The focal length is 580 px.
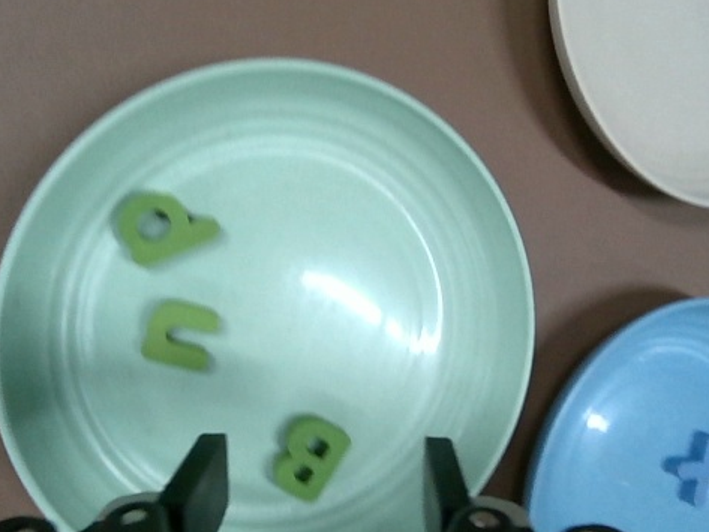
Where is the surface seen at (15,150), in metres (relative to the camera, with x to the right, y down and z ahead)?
(-0.118, -0.040, 0.203)

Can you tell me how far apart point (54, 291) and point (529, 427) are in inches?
8.35

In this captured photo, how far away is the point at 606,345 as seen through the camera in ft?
0.846

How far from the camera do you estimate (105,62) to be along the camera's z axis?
8.29 inches

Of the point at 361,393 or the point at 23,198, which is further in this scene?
the point at 361,393

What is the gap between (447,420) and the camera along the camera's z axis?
9.77 inches

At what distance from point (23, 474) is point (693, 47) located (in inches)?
13.79

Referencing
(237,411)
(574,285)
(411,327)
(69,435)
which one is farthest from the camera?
(574,285)

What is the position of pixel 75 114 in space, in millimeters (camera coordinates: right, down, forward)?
(-100, -54, 208)

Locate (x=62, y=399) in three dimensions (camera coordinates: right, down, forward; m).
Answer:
(-0.100, 0.046, 0.199)

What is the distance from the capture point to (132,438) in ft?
0.697

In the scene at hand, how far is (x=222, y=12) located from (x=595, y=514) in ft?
0.937

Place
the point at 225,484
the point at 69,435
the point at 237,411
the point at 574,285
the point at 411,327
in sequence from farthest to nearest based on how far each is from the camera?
the point at 574,285
the point at 411,327
the point at 237,411
the point at 69,435
the point at 225,484

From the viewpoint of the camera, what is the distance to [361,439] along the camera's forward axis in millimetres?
243

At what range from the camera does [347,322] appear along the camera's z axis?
24.0 centimetres

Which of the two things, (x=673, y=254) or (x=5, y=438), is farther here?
(x=673, y=254)

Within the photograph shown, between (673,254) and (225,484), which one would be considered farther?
(673,254)

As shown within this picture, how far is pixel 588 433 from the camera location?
0.915 feet

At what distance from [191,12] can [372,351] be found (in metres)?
0.151

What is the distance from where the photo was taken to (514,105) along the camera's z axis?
0.267 m

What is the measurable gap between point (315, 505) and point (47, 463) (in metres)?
0.101

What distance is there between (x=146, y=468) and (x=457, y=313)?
0.137m

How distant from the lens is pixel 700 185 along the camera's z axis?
28.9 cm
